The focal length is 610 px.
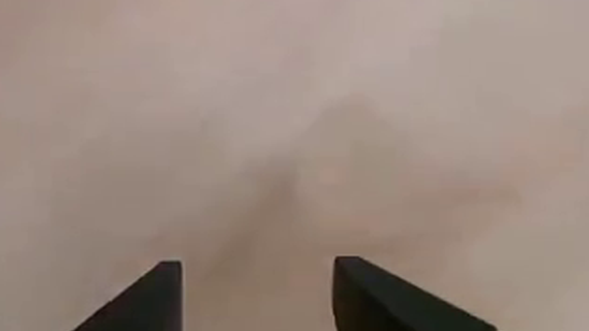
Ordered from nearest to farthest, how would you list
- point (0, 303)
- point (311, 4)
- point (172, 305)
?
point (172, 305)
point (0, 303)
point (311, 4)

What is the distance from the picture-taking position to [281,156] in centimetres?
14.3

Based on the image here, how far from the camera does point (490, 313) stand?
0.156 metres

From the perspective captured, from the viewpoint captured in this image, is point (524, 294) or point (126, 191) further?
point (524, 294)

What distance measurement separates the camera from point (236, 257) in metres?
0.140

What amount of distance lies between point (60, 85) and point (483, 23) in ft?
0.338

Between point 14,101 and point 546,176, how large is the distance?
0.426 ft

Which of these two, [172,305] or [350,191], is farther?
[350,191]

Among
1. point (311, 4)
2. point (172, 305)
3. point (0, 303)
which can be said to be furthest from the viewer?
point (311, 4)

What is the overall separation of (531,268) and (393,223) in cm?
3.8

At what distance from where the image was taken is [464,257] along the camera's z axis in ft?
0.507

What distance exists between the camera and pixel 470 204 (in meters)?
0.155

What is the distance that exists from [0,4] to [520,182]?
0.131 m

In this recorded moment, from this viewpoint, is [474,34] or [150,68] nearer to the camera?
[150,68]

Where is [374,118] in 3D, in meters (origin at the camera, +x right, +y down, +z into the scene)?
(0.019, -0.011, 0.150)

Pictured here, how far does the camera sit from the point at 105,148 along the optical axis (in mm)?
133

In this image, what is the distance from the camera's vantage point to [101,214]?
0.132m

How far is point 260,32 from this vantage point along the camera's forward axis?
0.468 ft

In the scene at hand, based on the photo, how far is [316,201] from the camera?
14.5 centimetres

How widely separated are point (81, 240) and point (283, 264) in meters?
0.047

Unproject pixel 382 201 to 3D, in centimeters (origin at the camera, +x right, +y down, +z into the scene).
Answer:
(2.0, 0.9, 14.9)

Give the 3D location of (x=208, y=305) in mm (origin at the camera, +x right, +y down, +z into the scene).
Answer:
(-20, 32, 138)

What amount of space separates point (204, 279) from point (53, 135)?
1.87 inches
